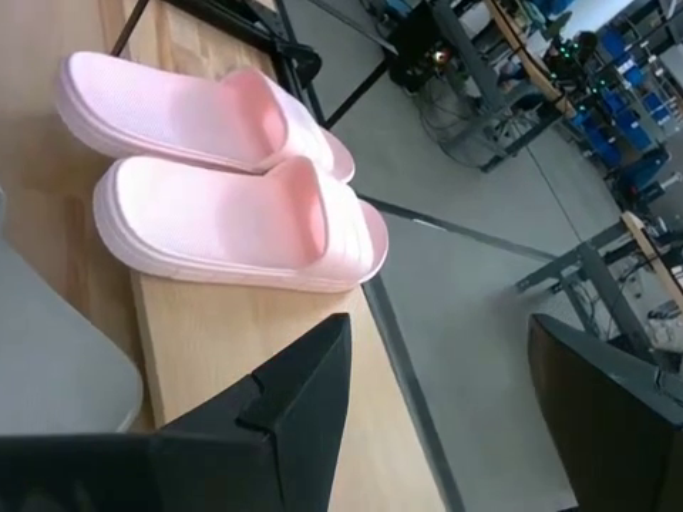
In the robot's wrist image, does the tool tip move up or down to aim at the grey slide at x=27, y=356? Move down in the image.
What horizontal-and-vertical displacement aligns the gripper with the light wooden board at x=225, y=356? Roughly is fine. It needs 126 mm left and 108 mm down.
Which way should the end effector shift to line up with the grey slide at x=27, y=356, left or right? Going by the photo, left.
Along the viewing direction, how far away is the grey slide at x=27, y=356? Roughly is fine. Its depth is about 240 mm.
